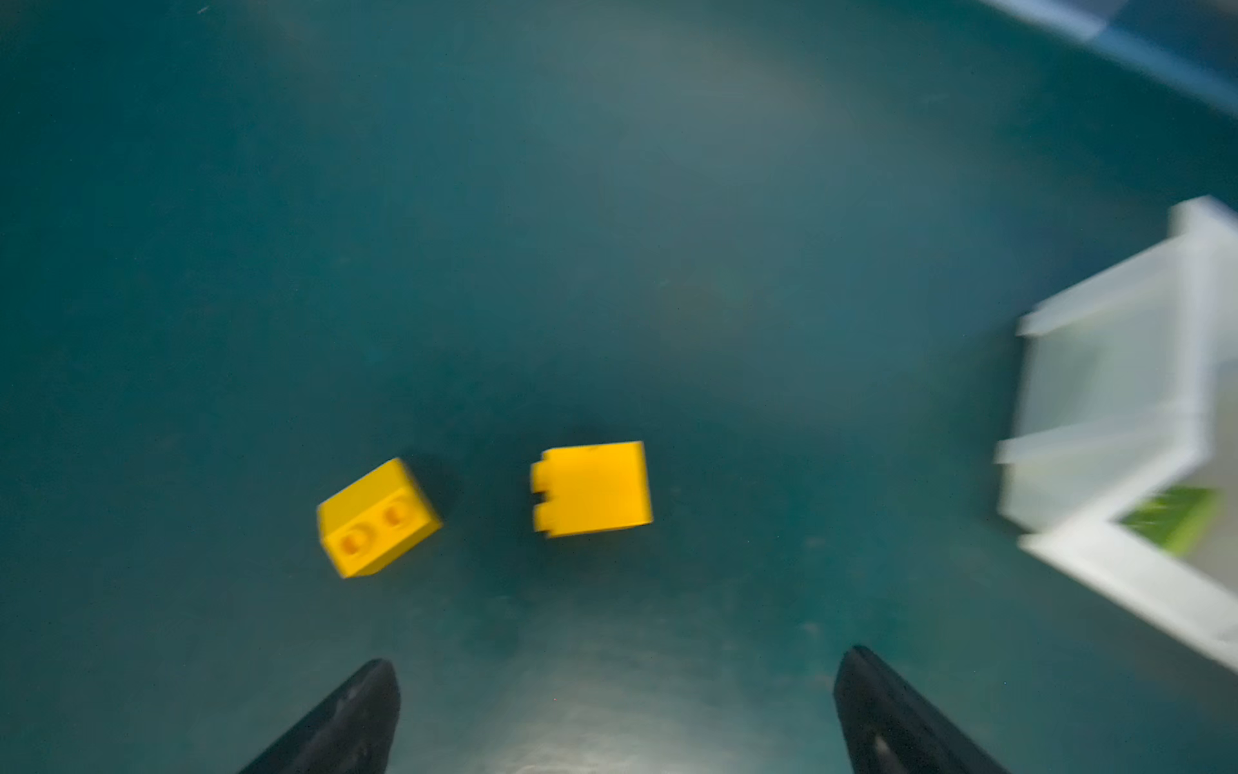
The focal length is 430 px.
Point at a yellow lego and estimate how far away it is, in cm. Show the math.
Location: (590, 482)
Edges: (543, 494), (646, 481)
Apparent span = sqrt((646 - 543)**2 + (494 - 481)**2) = 104 px
True span ~ 4.2 cm
Depth = focal length * true span / apparent span = 430 * 4.2 / 104 = 17.4 cm
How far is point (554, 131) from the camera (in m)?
0.246
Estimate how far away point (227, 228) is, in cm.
19.8
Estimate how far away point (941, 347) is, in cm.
26.4
